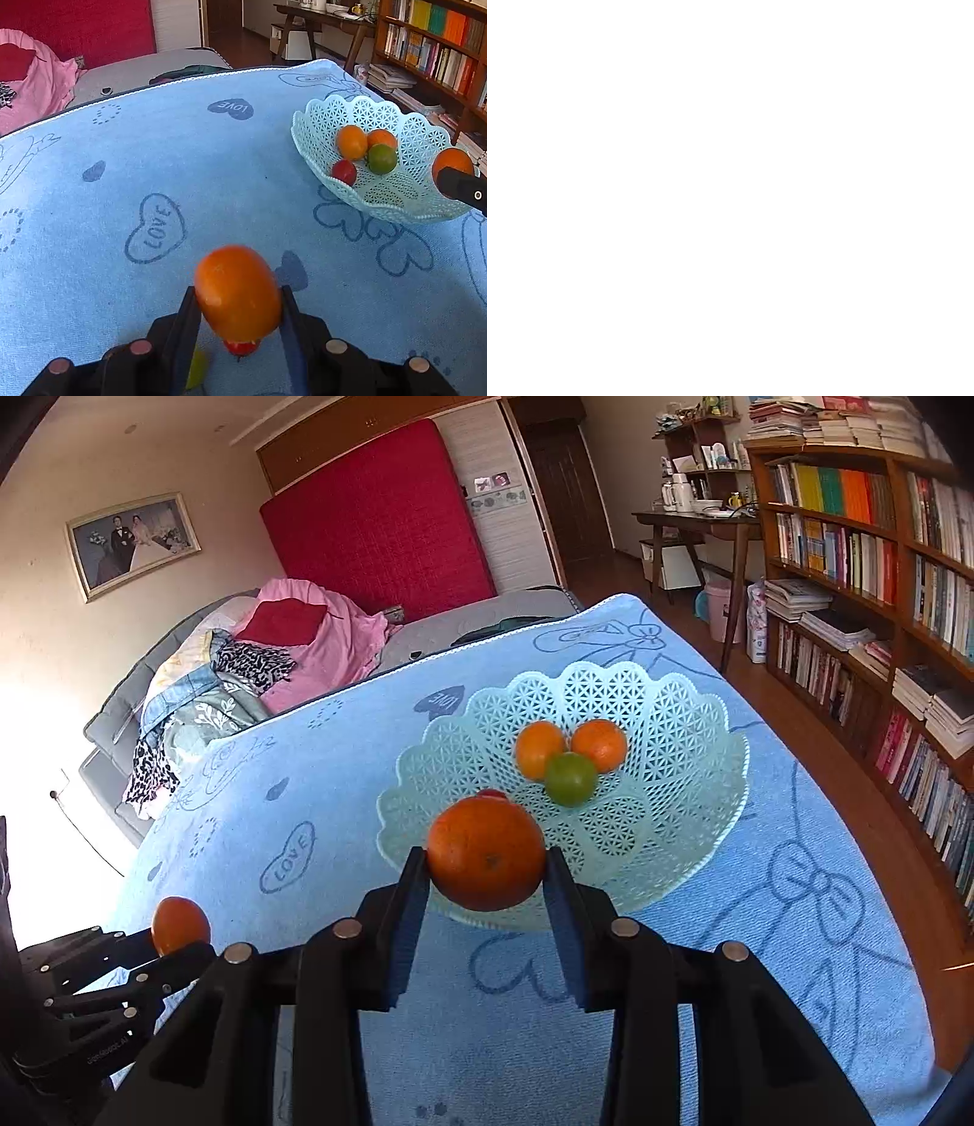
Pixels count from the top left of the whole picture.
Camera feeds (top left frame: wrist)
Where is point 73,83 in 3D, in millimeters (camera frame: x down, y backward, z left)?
(-843, -1598, 1185)

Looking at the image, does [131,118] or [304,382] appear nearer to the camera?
[304,382]

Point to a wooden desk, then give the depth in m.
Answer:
(328, 19), 1.588 m

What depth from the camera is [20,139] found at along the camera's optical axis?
0.370m

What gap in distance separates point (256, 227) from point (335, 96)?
0.202m

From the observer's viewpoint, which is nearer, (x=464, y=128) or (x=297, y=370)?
(x=297, y=370)

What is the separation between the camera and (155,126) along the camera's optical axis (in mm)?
374

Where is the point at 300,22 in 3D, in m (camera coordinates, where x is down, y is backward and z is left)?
(-1.855, -2.483, -0.601)

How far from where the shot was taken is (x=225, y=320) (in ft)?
0.306

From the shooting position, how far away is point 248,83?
48.0 centimetres

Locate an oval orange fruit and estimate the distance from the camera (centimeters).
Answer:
(227, 271), 9.9 centimeters

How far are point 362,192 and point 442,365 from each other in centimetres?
18.8

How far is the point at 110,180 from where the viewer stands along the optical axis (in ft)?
0.958

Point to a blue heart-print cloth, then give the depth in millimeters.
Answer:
(104, 240), 235 millimeters

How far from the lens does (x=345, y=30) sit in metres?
1.482

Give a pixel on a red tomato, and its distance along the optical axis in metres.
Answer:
[343, 172], 0.269 metres

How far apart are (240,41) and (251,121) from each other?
419.0cm

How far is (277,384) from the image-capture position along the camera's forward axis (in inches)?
6.19

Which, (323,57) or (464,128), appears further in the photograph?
(323,57)

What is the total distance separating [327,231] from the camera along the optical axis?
24.8 cm

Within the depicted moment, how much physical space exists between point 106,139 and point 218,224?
0.223m
